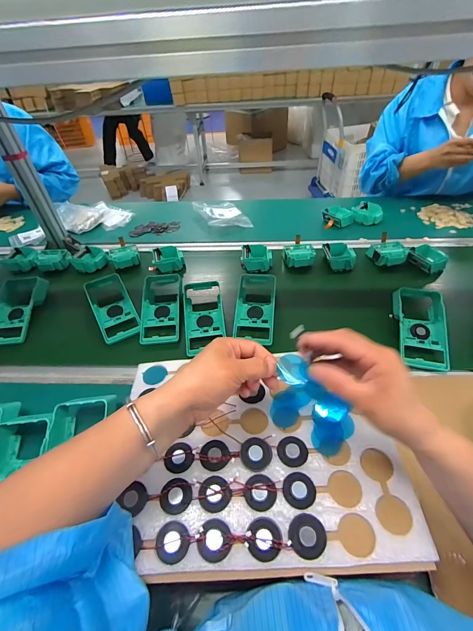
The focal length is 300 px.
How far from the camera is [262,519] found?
0.301 meters

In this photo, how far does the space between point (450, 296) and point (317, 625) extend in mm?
864

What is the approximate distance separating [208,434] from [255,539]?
0.116 m

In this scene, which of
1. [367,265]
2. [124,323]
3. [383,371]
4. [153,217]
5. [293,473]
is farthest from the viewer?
[153,217]

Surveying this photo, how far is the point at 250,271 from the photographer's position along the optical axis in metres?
0.792

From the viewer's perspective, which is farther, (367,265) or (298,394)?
(367,265)

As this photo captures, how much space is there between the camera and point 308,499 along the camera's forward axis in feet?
1.019

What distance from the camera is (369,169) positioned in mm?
1074

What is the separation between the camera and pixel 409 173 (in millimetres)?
1016

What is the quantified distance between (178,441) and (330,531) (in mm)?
184

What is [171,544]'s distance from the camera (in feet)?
0.958

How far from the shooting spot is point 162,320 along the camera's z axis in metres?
0.655

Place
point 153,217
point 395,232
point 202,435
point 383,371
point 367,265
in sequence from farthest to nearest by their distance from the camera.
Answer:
1. point 153,217
2. point 395,232
3. point 367,265
4. point 202,435
5. point 383,371

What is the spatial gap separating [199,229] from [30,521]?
879mm

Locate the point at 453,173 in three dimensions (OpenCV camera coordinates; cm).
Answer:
(73.4, -48.0, 101.5)

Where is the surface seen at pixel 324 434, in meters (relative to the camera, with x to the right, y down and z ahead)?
(0.105, 0.141, 0.355)

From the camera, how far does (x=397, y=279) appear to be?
79.1cm

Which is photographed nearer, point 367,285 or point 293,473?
point 293,473

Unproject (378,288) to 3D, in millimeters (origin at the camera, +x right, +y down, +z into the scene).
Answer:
(385, -74, 809)

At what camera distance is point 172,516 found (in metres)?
0.309

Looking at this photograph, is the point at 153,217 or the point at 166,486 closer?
the point at 166,486

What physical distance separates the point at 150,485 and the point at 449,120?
1279mm

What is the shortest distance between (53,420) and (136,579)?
0.285 m
